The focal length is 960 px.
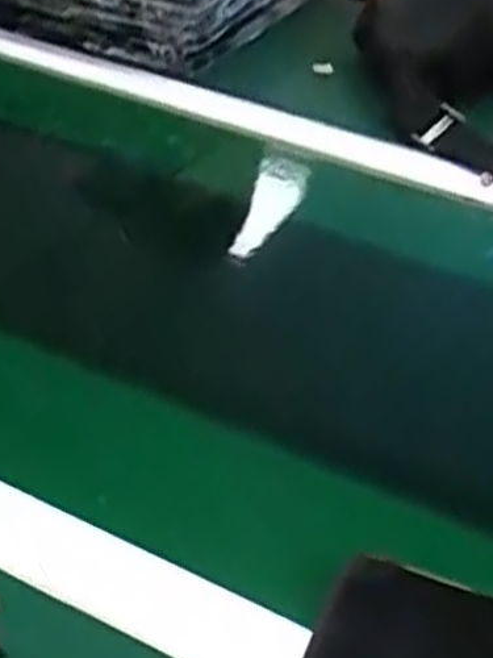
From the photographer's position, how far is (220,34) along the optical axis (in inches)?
33.35

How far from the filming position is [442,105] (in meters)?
0.77

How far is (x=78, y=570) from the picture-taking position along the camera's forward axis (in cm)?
40.6

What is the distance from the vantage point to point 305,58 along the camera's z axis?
905mm

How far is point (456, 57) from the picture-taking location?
768mm

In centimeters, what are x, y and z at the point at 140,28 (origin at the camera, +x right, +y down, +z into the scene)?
(-8.6, -23.2, 80.1)

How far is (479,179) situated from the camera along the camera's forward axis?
2.372 feet

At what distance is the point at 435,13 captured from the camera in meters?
0.77

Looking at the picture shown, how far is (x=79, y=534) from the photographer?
41.5 centimetres

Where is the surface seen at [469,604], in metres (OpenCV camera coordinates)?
(0.092, 0.114, 0.390)

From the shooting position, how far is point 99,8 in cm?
82.6
